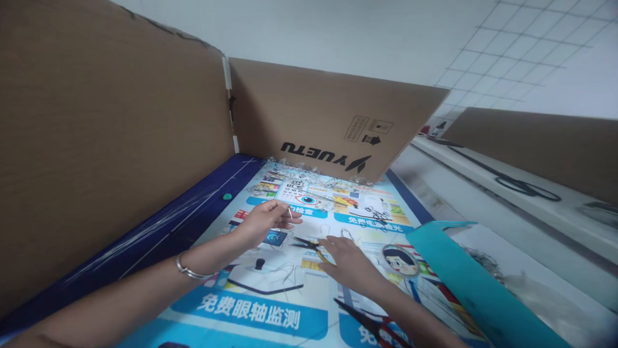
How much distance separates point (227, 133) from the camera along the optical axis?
2.050 ft

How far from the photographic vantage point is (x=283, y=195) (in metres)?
0.511

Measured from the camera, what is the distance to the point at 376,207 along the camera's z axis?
554 mm

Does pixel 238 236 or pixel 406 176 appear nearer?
pixel 238 236

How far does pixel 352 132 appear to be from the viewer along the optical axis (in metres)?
0.541

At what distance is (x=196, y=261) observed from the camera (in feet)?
0.674

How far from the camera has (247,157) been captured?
0.714 m

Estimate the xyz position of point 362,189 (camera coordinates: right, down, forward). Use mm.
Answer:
(213, 84, 629)

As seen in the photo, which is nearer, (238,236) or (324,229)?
(238,236)

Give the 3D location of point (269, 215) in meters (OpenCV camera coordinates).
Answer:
(-0.071, 0.098, 0.268)

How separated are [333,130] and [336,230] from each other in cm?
42.9

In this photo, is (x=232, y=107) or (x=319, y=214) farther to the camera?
(x=232, y=107)

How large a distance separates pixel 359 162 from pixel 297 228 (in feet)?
1.305

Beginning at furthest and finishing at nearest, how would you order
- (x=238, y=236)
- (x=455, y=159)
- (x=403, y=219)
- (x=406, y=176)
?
(x=406, y=176)
(x=455, y=159)
(x=403, y=219)
(x=238, y=236)

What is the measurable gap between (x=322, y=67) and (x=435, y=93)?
563 millimetres

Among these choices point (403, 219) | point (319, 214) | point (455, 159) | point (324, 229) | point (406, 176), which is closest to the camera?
point (324, 229)

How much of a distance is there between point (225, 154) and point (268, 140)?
0.202m

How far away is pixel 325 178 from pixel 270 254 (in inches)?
14.87

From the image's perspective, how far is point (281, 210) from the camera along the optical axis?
0.292 metres

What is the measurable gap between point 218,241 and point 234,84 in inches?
24.83

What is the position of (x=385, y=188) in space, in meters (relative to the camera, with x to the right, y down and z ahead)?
(0.329, 0.085, 0.689)

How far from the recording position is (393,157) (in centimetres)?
56.5

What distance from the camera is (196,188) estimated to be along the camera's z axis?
0.462 metres
